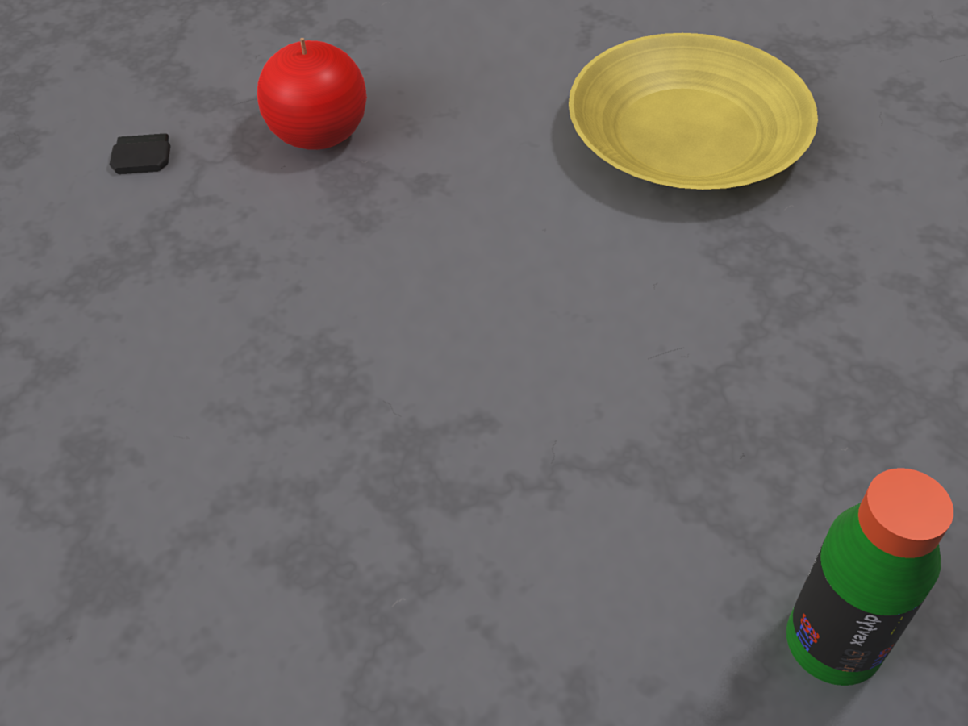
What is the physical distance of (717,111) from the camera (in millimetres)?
702

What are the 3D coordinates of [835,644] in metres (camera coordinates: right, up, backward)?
(0.144, -0.115, -0.440)

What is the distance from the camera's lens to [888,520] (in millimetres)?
383

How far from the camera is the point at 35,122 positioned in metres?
0.72

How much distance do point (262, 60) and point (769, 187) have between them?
1.177 ft

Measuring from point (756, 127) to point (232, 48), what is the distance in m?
0.37

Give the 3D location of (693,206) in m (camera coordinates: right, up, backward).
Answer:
(0.127, 0.095, -0.652)

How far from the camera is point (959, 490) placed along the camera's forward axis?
1.721 feet

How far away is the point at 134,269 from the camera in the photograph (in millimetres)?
629

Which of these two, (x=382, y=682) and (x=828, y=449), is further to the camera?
(x=828, y=449)

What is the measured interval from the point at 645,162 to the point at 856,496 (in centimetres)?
25.4

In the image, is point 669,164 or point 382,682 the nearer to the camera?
point 382,682

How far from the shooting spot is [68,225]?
2.145 ft

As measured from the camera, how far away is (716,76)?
0.72 m

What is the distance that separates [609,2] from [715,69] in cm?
11.8

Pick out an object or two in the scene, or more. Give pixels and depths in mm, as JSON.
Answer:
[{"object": "plug", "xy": [140, 153], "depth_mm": 683}]

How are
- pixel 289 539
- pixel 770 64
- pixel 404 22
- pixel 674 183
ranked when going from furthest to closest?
pixel 404 22, pixel 770 64, pixel 674 183, pixel 289 539

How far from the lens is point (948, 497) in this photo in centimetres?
38.9
